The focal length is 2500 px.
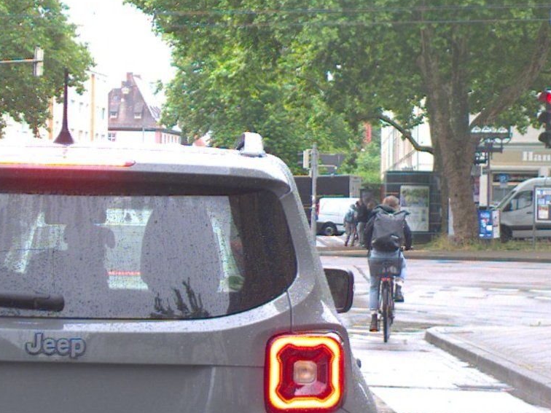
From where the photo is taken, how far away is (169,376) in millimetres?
6446

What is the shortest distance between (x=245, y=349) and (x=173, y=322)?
0.20 m

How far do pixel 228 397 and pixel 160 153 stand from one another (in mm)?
1337

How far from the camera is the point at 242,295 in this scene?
6.48 meters

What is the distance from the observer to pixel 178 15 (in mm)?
77076

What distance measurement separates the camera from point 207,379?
21.3 ft

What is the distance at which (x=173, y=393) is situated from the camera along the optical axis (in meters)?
6.47

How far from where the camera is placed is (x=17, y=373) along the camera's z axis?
245 inches

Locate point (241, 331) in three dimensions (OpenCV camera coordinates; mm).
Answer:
(-87, 320, 6446)

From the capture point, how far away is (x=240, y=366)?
21.0 ft

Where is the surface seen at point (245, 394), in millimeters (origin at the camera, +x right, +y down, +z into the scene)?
(-78, 485, 6473)

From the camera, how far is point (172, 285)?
6452mm

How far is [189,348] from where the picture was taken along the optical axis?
645cm

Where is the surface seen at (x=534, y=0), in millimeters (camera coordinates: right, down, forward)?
(7617, -6029, 73663)
